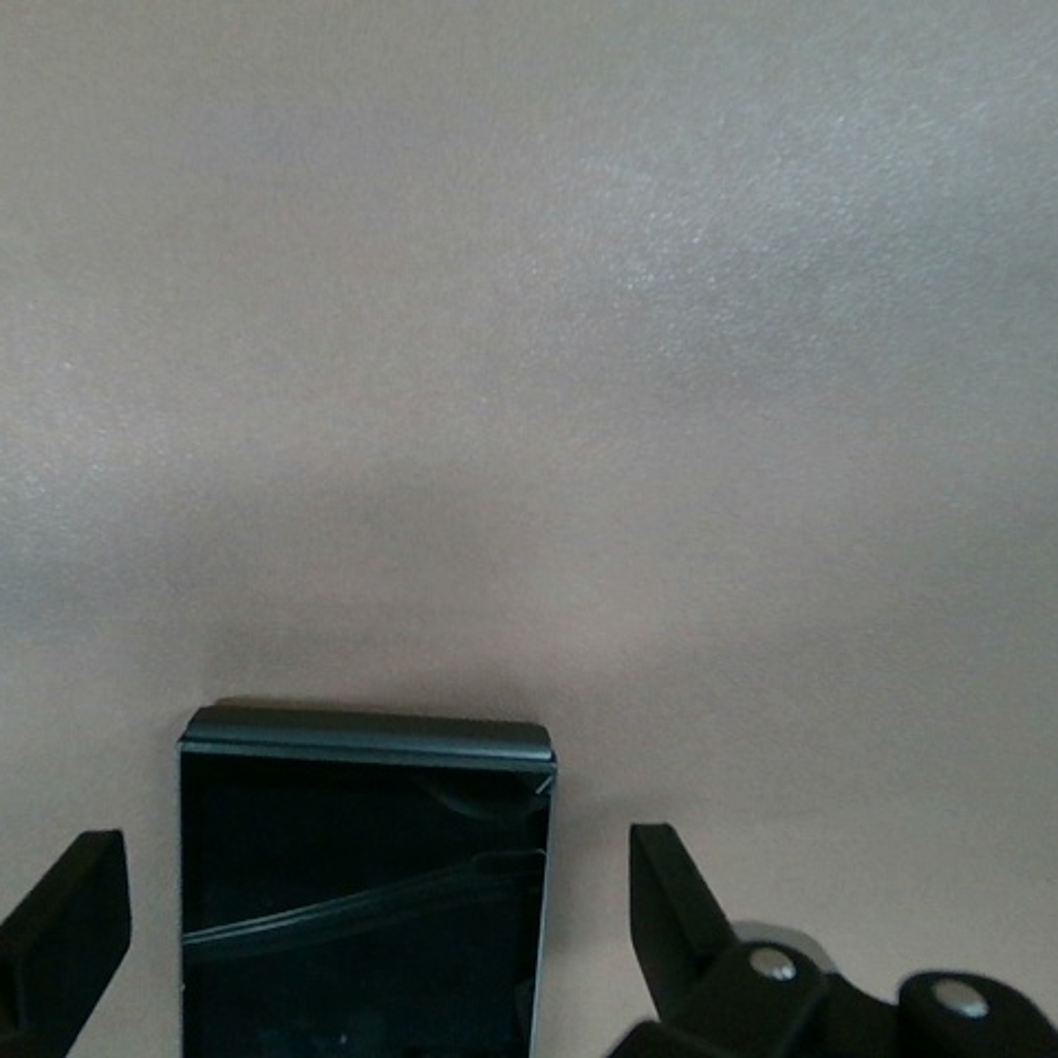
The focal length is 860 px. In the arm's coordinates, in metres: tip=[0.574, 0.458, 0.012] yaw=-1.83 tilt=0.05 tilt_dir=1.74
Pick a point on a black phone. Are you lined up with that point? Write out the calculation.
Black phone: at (364, 884)
Spot straight below the gripper: (379, 843)
Error right in the picture ≈ -0.002 m
Error up in the picture ≈ -0.007 m
Picture right, in the arm's axes = (cos(yaw), sin(yaw)) = (cos(-1.83), sin(-1.83)) = (-0.256, -0.967)
Picture up, in the arm's axes = (-sin(yaw), cos(yaw)) = (0.967, -0.256)
Move = error right × picture right + error up × picture up = -0.002 × (-0.256, -0.967) + (-0.007) × (0.967, -0.256) = (-0.006, 0.004) m
New position = tip + move = (0.574, 0.458) + (-0.006, 0.004) = (0.568, 0.462) m
Length of the move = √((-0.006)² + 0.004²) = 0.007 m
Lined up (within 0.02 m)? 0.007 < 0.02, so yes
